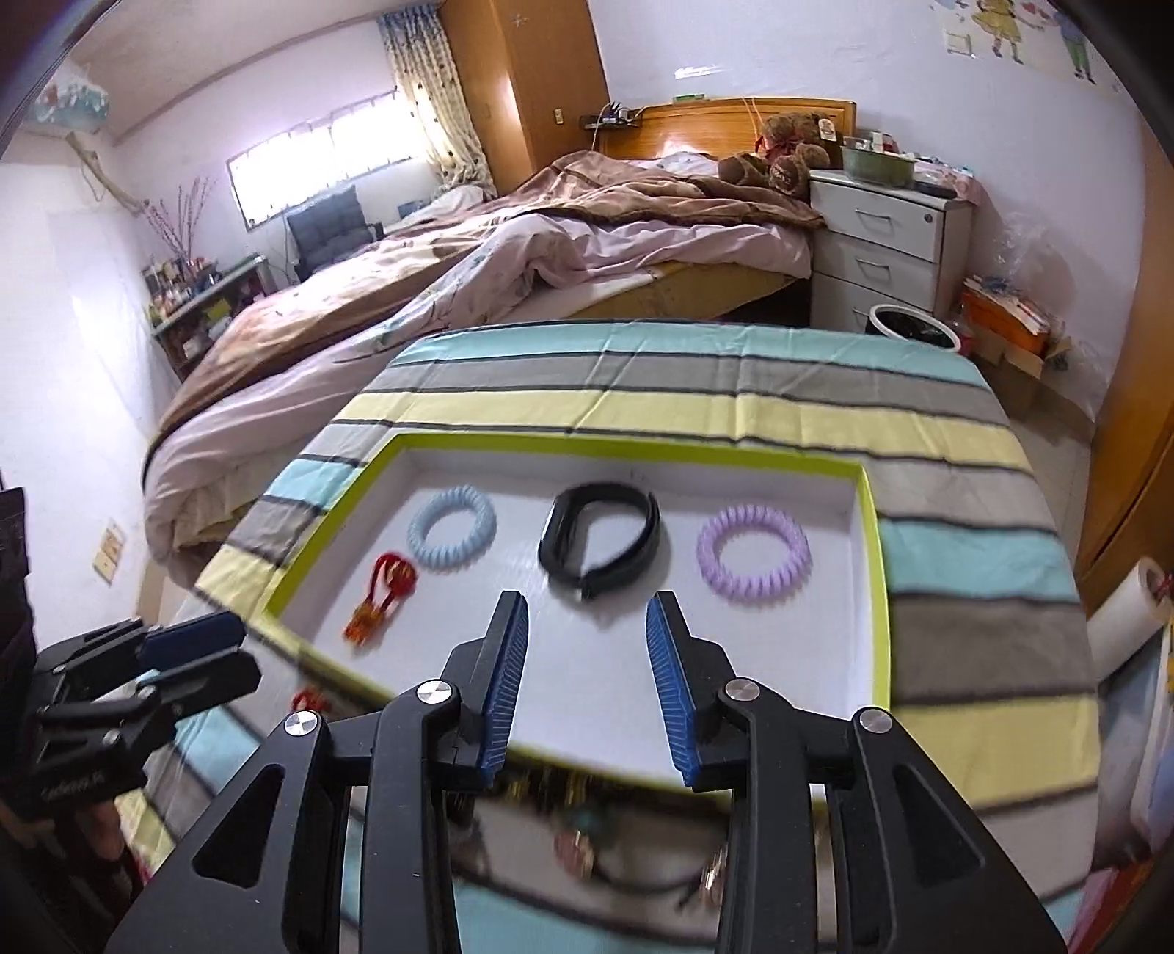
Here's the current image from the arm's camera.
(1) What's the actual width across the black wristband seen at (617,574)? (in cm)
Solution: 5.3 centimetres
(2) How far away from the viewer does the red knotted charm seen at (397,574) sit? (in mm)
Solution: 223 millimetres
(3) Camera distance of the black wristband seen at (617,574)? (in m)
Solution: 0.194 metres
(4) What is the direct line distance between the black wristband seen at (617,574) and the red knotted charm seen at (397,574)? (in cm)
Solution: 11.8 centimetres
